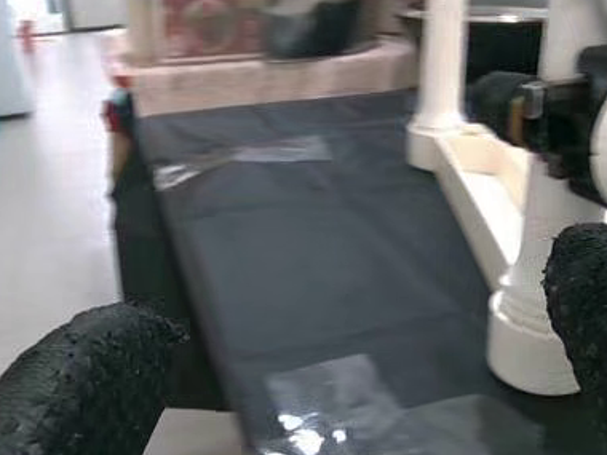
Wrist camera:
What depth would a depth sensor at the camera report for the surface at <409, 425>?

The depth is 29.5 centimetres.

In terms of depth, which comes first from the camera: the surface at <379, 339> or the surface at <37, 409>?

The surface at <37, 409> is closest.

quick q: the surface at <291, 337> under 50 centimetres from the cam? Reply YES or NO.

YES.

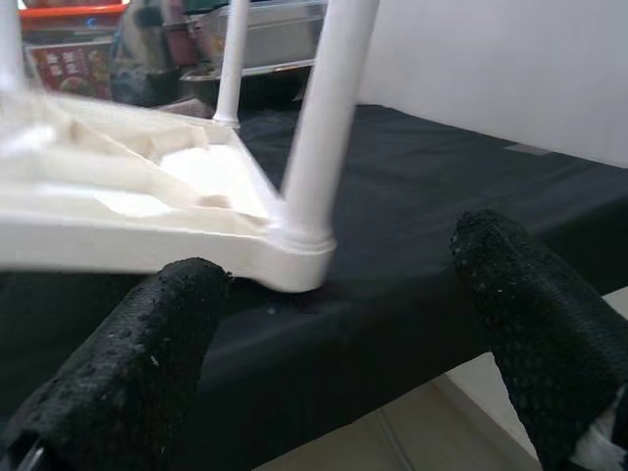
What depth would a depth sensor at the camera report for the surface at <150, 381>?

The depth is 6.4 centimetres.

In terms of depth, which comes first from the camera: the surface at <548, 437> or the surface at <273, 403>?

The surface at <548, 437> is closest.

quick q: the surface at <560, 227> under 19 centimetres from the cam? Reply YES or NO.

NO.

